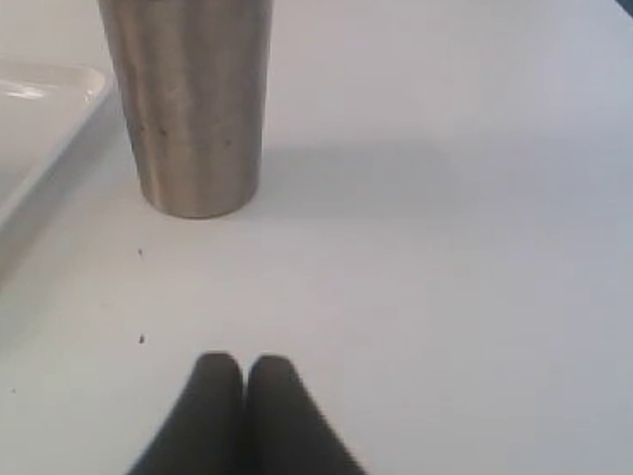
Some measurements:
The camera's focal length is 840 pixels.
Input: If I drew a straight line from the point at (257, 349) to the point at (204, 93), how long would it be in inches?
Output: 4 inches
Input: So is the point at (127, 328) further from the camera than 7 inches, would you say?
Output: yes
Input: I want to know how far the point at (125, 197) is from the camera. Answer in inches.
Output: 17 inches
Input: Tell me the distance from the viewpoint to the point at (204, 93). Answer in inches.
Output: 14 inches
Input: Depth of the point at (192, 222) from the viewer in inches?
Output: 16 inches
